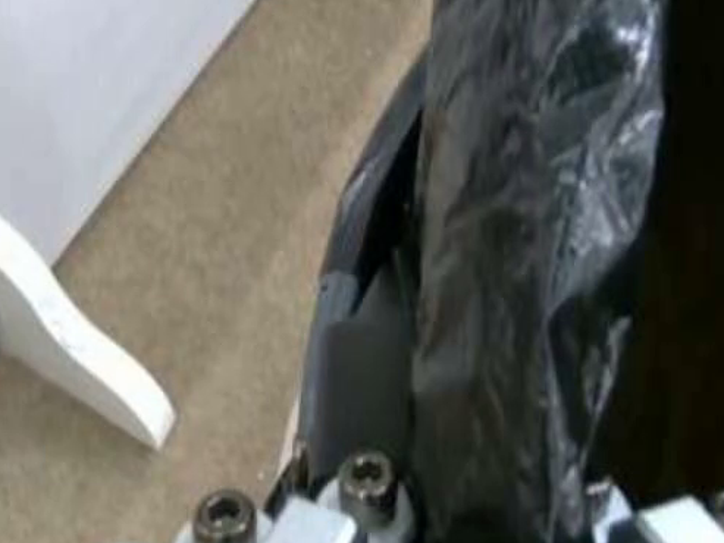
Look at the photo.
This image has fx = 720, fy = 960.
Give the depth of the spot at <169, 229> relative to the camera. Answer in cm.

62.5

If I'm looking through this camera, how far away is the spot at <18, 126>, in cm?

47.7

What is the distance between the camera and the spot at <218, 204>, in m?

0.645

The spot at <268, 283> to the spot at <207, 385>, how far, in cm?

8.9

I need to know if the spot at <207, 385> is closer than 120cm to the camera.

yes

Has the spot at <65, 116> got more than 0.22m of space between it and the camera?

yes

